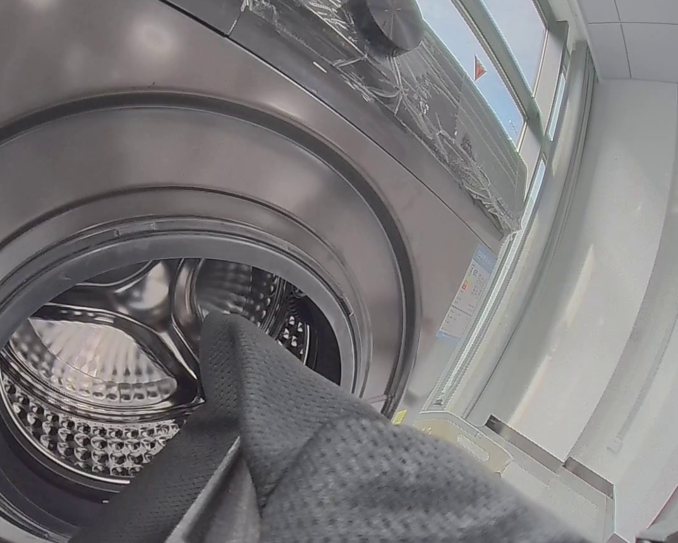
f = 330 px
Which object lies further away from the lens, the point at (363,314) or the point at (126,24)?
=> the point at (363,314)
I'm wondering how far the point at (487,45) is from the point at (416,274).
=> 182.9 cm
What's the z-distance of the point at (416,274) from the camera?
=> 30.2 cm
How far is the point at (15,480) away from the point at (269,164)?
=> 30.5 cm
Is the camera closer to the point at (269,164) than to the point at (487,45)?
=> yes
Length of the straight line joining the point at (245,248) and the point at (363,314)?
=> 13.3 cm
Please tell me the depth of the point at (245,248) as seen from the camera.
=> 19.3 cm
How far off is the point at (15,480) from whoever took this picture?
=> 14.6 cm
